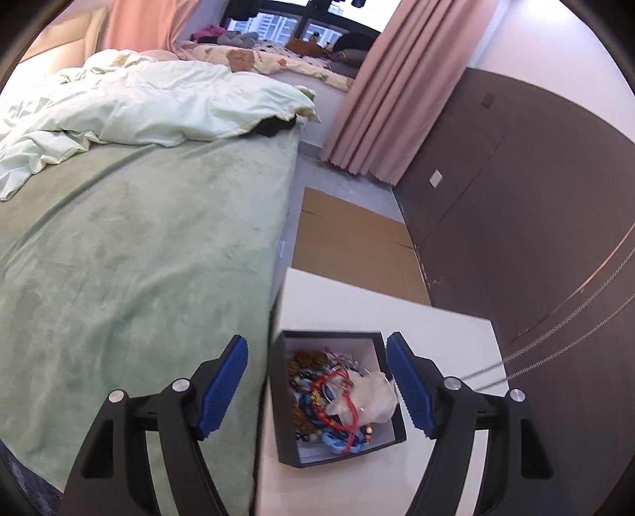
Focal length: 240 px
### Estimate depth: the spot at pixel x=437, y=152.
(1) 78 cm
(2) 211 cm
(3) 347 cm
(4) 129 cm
(4) 129 cm

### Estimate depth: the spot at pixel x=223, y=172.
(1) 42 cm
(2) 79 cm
(1) 42 cm

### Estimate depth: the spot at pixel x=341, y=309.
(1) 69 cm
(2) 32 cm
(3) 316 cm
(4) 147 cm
(2) 32 cm

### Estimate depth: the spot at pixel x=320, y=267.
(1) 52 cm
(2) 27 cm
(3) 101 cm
(3) 101 cm

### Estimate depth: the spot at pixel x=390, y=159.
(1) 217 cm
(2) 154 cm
(2) 154 cm

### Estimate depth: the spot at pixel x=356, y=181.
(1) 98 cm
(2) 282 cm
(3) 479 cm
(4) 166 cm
(4) 166 cm

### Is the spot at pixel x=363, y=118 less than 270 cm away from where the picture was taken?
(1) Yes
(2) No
(1) Yes

